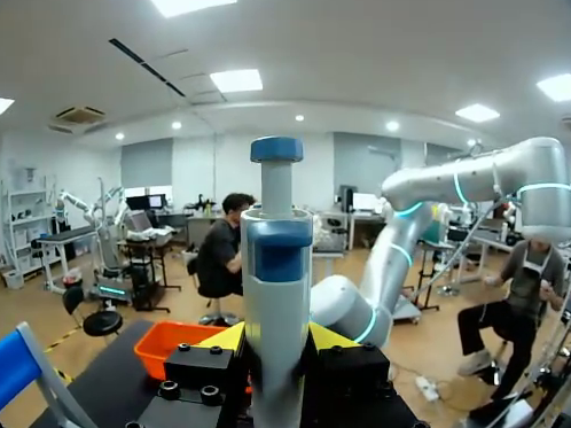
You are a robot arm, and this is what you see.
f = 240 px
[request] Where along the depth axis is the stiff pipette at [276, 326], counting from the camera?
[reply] 81 mm
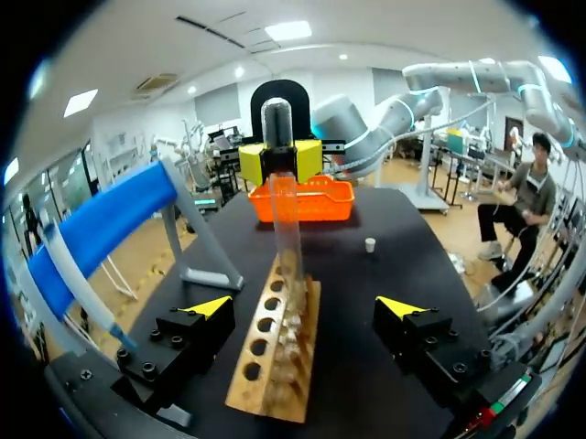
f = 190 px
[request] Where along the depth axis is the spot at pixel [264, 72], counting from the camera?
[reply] 3758 mm
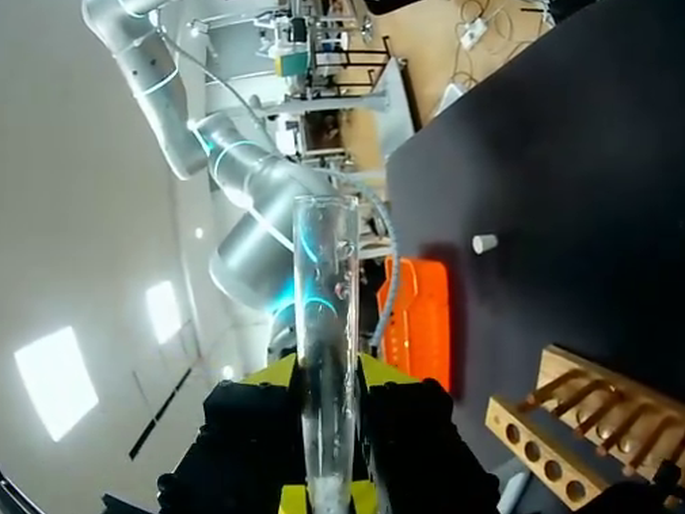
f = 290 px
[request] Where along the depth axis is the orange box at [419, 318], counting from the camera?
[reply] 450 mm
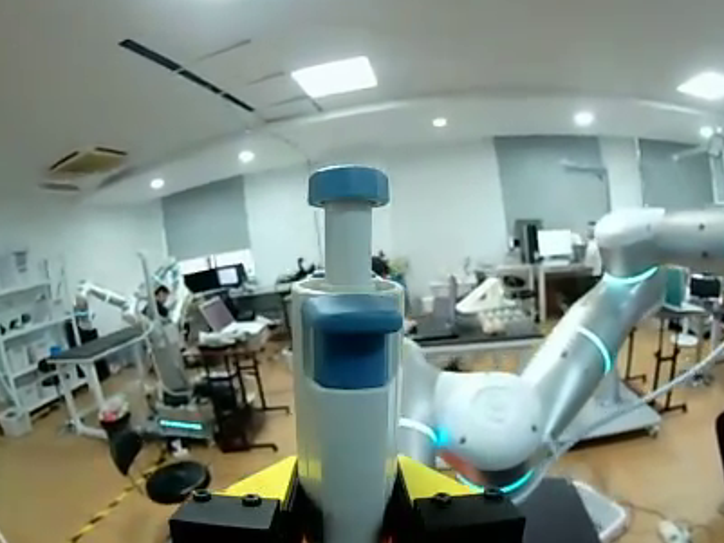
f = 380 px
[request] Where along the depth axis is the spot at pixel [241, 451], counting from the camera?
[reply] 2268 mm
